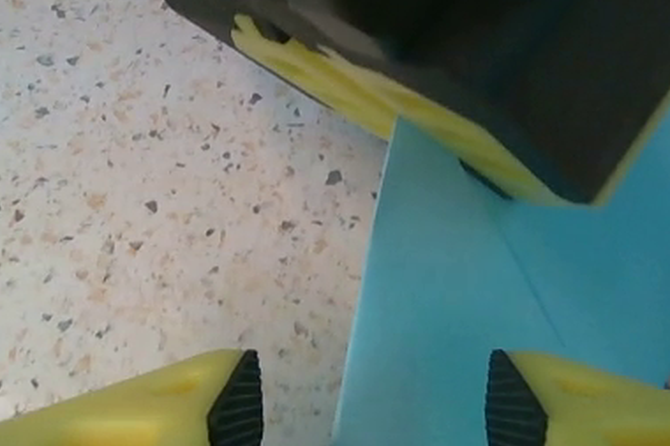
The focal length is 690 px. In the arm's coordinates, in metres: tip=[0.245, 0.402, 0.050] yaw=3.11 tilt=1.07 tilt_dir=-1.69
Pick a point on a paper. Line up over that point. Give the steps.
Paper: pixel (418, 425)
Going straight down, the gripper lands at: (348, 427)
Offset right in the image ≈ 0.012 m
Offset up in the image ≈ 0.000 m
Image right, in the arm's axes = (cos(yaw), sin(yaw)) = (cos(3.11), sin(3.11)) = (-1.000, 0.032)
Image up, in the arm's axes = (-sin(yaw), cos(yaw)) = (-0.032, -1.000)
Move = offset right * image right + offset up * image up = 0.012 * (-1.000, 0.032) + 0.000 * (-0.032, -1.000) = (-0.012, 0.000) m
Goal = tip + move = (0.245, 0.402) + (-0.012, 0.000) = (0.233, 0.402) m
Distance to move = sqrt((-0.012)^2 + 0.000^2) = 0.012 m
Lined up before the move (within 0.02 m)? 0.012 < 0.02, so yes
